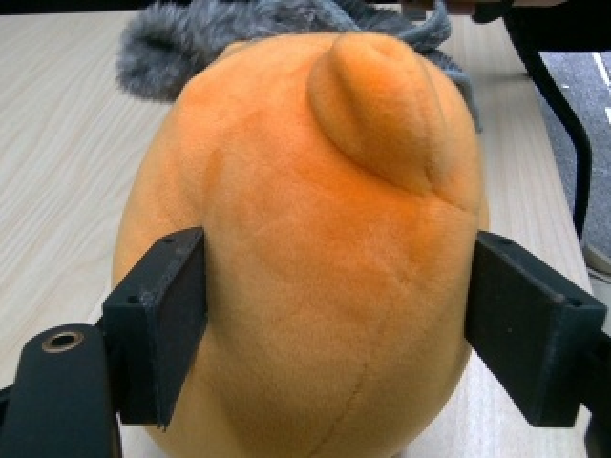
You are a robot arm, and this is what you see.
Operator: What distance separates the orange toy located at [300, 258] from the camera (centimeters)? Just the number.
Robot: 8.0
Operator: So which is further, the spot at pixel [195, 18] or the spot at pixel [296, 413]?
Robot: spot at pixel [195, 18]
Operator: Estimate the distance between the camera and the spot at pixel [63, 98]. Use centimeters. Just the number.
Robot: 33.4
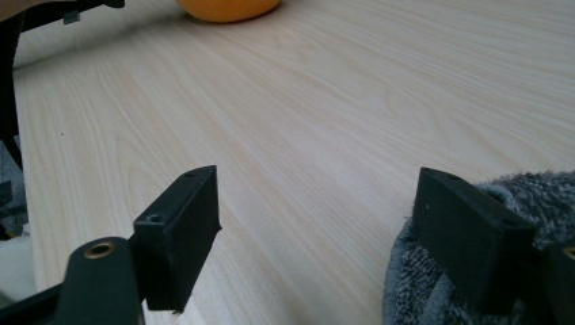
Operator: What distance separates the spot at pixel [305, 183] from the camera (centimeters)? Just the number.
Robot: 17.7
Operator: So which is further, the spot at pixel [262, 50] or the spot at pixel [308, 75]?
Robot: spot at pixel [262, 50]
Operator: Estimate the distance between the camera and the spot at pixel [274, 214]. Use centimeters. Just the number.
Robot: 16.6
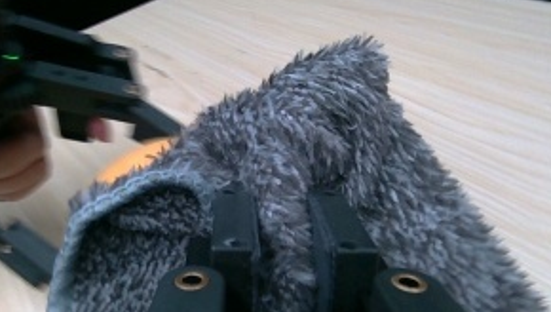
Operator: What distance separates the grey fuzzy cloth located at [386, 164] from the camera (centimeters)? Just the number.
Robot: 12.0
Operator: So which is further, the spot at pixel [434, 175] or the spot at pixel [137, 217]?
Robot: spot at pixel [434, 175]
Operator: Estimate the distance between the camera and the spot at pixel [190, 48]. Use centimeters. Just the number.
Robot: 46.2
